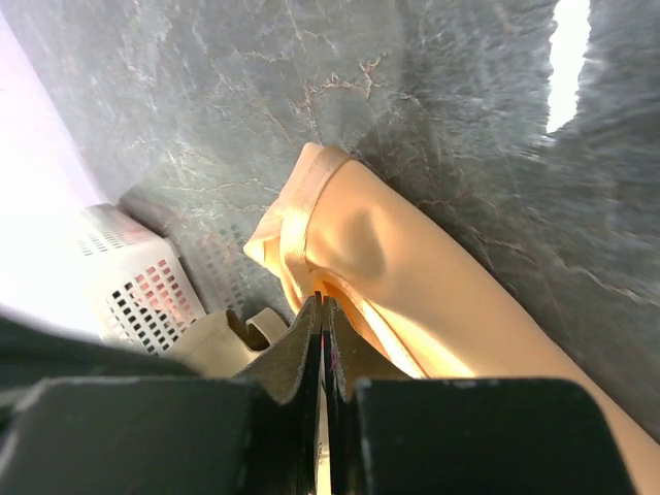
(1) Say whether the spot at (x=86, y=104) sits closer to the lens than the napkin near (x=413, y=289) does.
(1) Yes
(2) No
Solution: (2)
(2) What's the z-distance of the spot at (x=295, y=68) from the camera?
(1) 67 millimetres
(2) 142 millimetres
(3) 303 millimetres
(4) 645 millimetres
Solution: (2)
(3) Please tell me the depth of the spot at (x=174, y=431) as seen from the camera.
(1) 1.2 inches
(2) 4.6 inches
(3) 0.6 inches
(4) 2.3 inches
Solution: (1)
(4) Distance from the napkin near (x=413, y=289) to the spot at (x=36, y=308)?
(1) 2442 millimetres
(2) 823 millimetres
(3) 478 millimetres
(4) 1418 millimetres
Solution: (2)
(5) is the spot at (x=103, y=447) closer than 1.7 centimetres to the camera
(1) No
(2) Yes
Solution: (1)
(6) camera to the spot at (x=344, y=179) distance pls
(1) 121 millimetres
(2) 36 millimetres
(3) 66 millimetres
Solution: (1)
